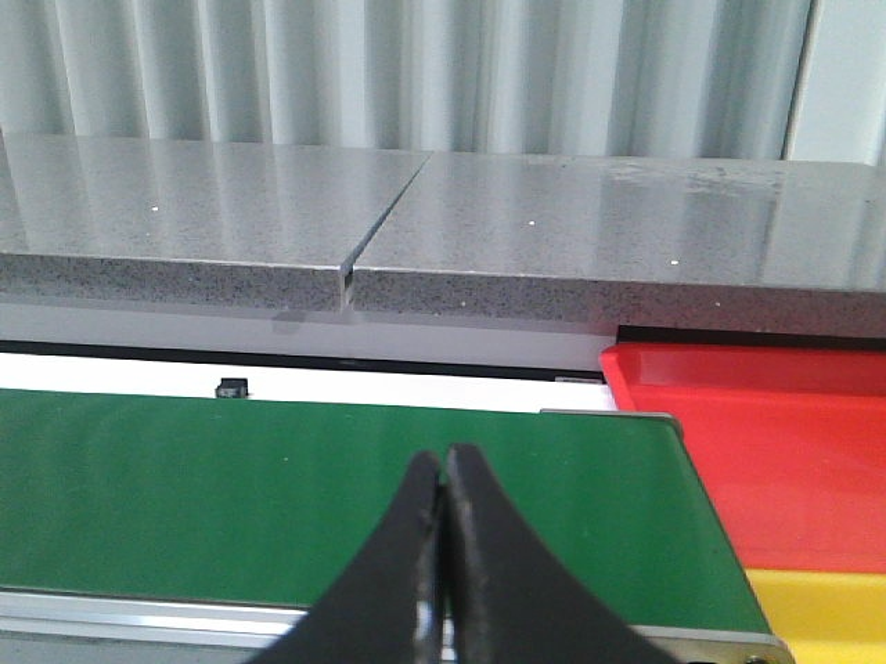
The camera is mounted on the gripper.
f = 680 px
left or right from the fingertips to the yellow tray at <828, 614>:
right
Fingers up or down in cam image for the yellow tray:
down
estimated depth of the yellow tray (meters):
0.324
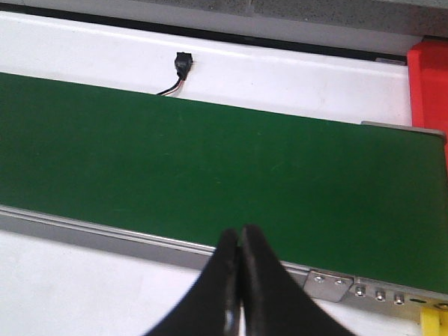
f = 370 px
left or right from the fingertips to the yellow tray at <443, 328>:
right
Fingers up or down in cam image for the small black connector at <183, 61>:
up
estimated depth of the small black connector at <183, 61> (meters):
0.495
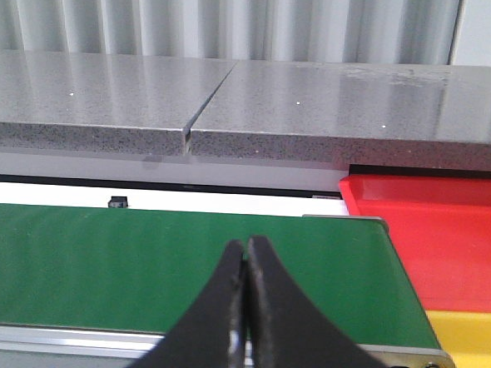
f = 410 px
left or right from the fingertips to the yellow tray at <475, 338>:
right
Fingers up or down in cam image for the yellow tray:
down
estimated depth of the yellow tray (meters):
0.325
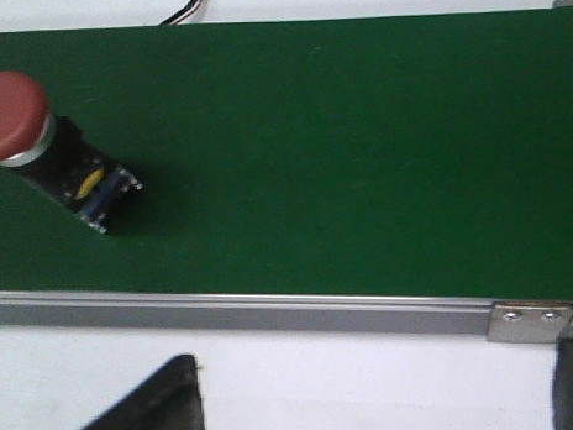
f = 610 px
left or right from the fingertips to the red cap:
left
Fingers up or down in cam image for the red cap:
up
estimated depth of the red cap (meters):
0.233
